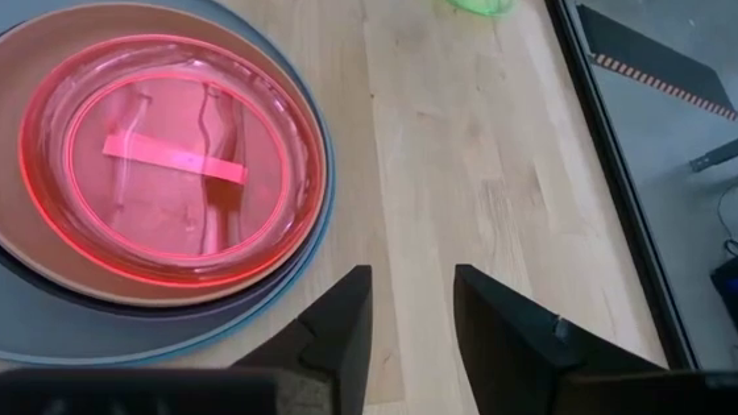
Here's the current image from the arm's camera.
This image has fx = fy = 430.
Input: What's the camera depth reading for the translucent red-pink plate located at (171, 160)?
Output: 24.9 centimetres.
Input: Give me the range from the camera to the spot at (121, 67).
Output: 24.4 centimetres.
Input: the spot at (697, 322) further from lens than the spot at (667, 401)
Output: Yes.
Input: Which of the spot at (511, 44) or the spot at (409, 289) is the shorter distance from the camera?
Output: The spot at (409, 289).
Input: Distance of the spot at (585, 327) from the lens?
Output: 39.0 centimetres.
